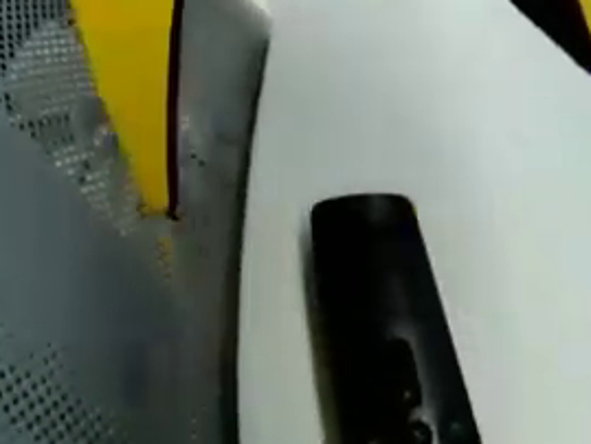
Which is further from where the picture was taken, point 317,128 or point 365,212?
point 317,128

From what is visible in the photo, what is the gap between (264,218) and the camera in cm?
18.2

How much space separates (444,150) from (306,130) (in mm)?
62

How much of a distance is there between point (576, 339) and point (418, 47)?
0.567ft

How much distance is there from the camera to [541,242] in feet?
0.493

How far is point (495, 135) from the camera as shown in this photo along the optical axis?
0.185m

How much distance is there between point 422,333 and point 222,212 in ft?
0.337

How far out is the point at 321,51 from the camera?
0.798ft

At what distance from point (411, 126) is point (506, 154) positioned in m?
0.043

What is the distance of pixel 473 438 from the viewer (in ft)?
0.336

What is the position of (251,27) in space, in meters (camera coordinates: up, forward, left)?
(0.117, 0.268, 0.032)

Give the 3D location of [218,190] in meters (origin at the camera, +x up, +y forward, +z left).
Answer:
(0.013, 0.196, 0.033)

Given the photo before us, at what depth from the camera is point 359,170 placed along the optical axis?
18.7cm

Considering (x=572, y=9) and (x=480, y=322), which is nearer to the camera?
(x=572, y=9)

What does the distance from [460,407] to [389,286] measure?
0.040 m

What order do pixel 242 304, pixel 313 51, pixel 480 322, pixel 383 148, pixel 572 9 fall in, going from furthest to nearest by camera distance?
pixel 313 51 → pixel 383 148 → pixel 242 304 → pixel 480 322 → pixel 572 9

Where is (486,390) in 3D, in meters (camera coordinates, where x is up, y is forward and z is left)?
(-0.051, 0.125, -0.056)

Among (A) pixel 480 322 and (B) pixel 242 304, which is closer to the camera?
(A) pixel 480 322

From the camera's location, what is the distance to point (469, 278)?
14.9 centimetres

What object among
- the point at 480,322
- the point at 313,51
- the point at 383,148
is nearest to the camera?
the point at 480,322

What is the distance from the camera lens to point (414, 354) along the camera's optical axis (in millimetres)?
118

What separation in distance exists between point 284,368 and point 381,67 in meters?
0.156

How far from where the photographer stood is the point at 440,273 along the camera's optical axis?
0.499 feet
